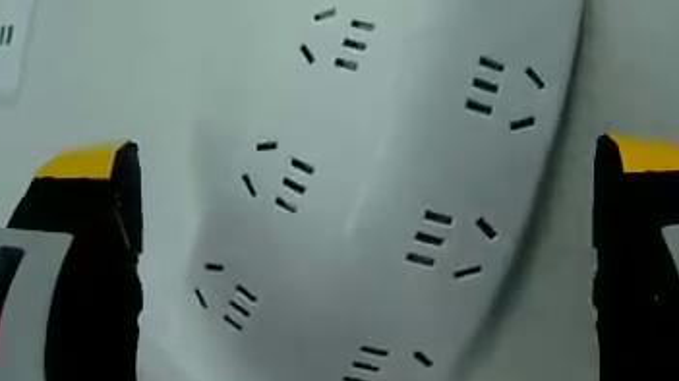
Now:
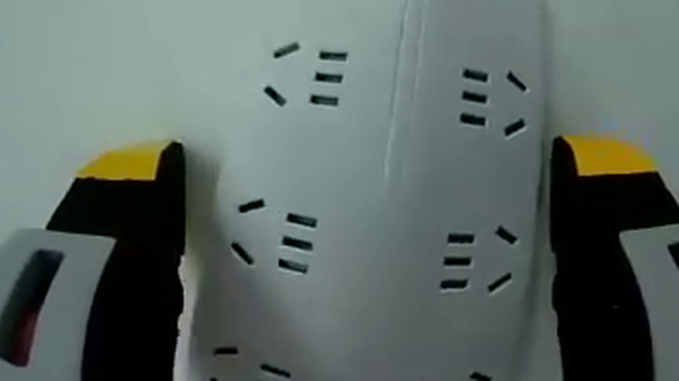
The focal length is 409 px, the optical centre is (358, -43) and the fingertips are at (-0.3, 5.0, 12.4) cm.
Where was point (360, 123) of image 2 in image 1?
[371, 91]
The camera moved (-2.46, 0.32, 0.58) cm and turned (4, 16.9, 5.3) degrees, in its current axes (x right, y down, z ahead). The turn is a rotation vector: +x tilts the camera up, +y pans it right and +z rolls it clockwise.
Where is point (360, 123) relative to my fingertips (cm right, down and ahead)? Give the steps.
Match in image 1: (371, 91)
Lens distortion: small
With the camera's turn undone = (371, 91) rotated by (-4, -16.9, -5.3) degrees = (261, 132)
Disparity in x = 261 - 360 = -99 px
Pixels from centre = 261 - 358 = -97 px
Depth = (focal length * move right - pixels from centre * move ahead) / disparity = (409 * (-2.46) - (-97) * 0.58) / (-99) = (-1006.14 - (-56.26)) / (-99) = -949.88 / (-99) = 9.6 cm
Right of the camera ≈ 0.1 cm
Down from the camera ≈ 4.2 cm
From the fingertips = (right, down, depth) - fingertips = (0.1, 4.2, 9.6) - (-0.3, 5.0, 12.4) = (0.4, -0.8, -2.8) cm
If I closed now, would that point be between the fingertips? maybe
